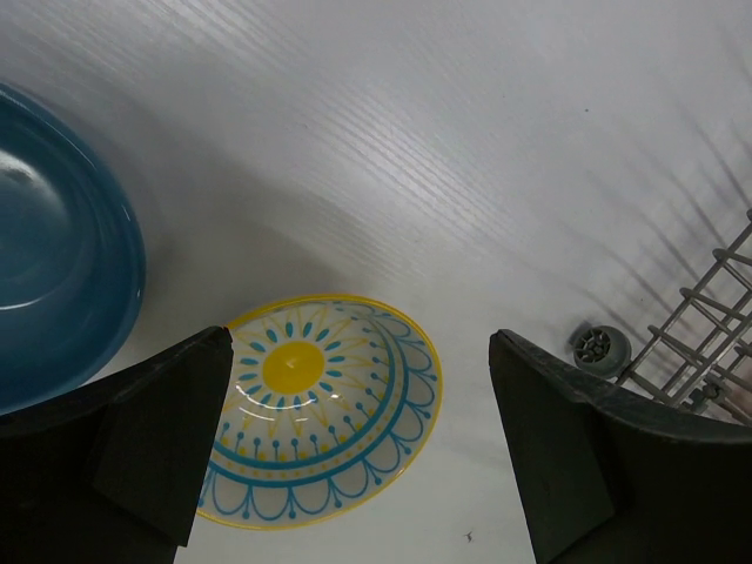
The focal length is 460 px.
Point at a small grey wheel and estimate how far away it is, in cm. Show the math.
Location: (602, 348)
Opposite edges: (575, 342), (628, 359)
Apparent span = √((628 - 575)² + (359 - 342)²) = 56 px
Physical span ≈ 3.3 cm
Distance from the camera = focal length × physical span / apparent span = 460 × 3.3 / 56 = 27.1 cm
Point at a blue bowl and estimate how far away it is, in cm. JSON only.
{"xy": [53, 306], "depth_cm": 18.0}
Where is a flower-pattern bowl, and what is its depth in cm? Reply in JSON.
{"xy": [319, 411], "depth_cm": 24.4}
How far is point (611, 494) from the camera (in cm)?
7.3
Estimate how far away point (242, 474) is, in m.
0.21
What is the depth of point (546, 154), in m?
0.24
